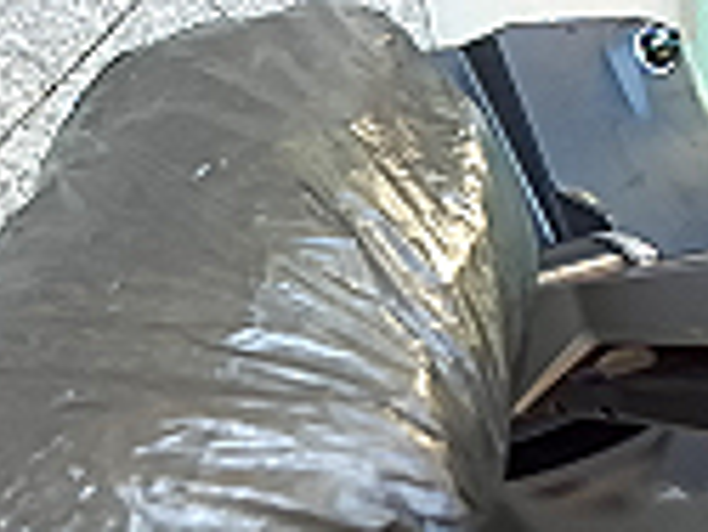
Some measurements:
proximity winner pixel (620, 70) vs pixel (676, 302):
Pixel (676, 302).
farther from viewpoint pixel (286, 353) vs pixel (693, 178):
Pixel (693, 178).
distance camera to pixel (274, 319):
0.120 m.
